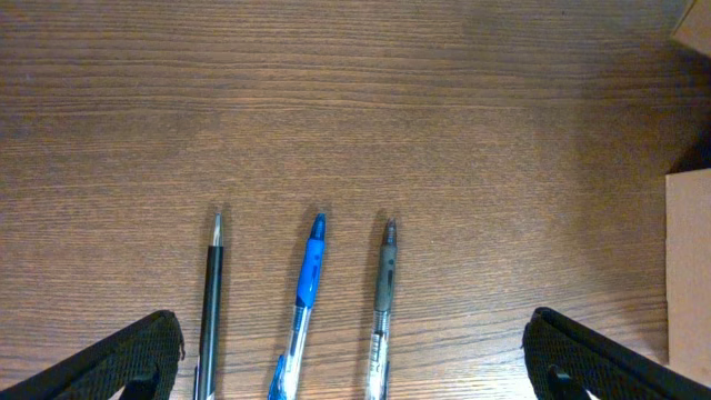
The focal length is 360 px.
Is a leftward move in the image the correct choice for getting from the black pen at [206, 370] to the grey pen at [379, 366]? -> no
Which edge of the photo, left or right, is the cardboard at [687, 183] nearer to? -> right
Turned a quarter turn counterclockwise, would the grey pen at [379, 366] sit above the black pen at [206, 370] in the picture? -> yes
